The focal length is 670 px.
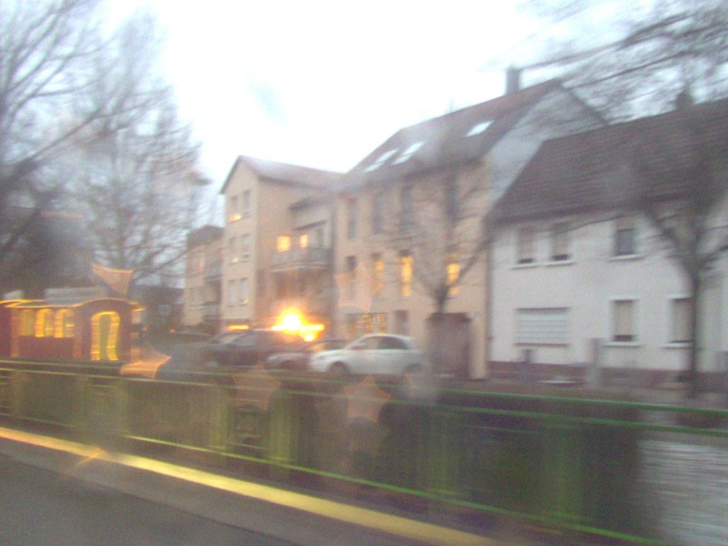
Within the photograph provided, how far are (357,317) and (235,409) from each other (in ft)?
89.1

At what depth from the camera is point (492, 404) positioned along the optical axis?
15.8 feet

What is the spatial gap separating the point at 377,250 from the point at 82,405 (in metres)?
24.1

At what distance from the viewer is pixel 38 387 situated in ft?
33.2

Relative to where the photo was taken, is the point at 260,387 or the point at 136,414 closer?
the point at 260,387

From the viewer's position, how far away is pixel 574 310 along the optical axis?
24.3 meters

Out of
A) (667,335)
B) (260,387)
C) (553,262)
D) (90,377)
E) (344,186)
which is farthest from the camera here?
(344,186)

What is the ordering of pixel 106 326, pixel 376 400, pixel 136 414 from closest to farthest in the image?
pixel 376 400 → pixel 136 414 → pixel 106 326

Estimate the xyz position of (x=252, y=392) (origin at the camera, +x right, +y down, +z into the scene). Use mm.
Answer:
(-1144, 1197, 6912)

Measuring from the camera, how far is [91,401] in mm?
9070

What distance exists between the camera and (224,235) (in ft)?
152

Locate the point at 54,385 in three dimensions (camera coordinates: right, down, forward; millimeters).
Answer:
(-4378, 1562, 9699)

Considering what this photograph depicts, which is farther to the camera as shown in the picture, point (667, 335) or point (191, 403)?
point (667, 335)

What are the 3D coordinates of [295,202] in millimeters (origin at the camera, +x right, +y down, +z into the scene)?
(-4309, -4252, 43233)

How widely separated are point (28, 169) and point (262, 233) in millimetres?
27593

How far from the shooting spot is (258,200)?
138 feet

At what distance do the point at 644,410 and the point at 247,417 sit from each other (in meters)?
3.99

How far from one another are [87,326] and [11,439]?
25.9 ft

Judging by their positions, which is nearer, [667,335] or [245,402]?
[245,402]

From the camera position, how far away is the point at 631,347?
22453mm

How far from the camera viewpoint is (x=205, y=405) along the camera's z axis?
7471mm

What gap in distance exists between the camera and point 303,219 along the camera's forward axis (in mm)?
42174

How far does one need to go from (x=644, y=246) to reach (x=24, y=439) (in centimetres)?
1952
